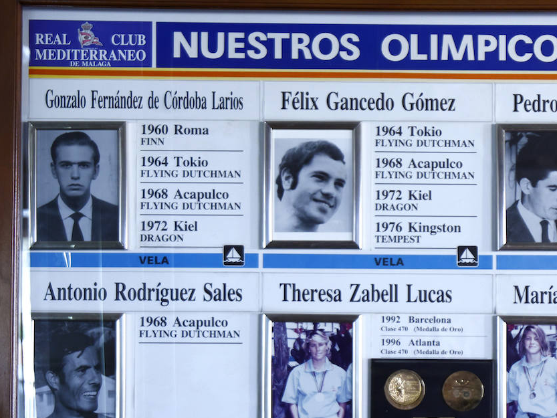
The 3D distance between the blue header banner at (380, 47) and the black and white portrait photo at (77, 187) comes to 0.52 m.
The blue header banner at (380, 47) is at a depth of 1.52 m.
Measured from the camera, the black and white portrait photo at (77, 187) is 1.50 m away.
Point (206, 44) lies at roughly 1.52 m from the camera.
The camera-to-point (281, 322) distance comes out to 1.51 m.
